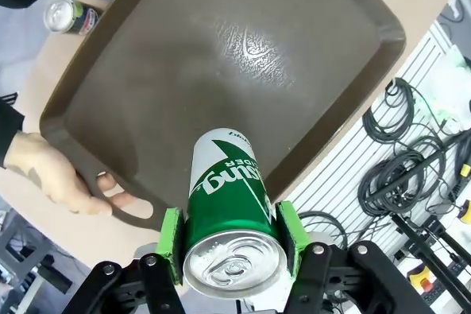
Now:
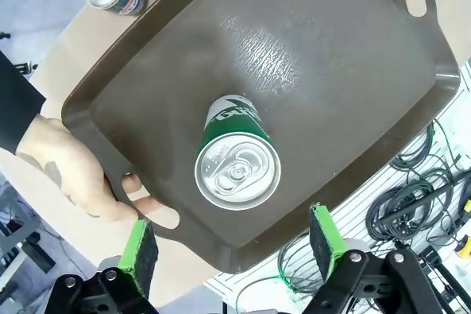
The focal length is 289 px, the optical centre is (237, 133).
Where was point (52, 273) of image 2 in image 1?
[70, 293]
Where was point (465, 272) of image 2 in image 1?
out of view
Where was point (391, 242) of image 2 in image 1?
[389, 217]
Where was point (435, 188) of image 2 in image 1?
[426, 156]
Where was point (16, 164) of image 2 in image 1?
[13, 187]
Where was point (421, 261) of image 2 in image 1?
[424, 232]
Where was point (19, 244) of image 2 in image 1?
[34, 269]
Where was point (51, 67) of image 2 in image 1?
[30, 89]
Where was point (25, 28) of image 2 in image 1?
[11, 59]
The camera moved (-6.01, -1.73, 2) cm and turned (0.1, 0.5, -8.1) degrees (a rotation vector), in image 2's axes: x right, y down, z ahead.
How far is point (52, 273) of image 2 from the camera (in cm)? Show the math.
Same point in image 1: (70, 293)
Lens distortion: too large to triangulate
Depth ≈ 172.0 cm
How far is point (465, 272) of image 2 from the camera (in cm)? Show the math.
Same point in image 1: out of view, so can't triangulate
Depth ≈ 72.8 cm
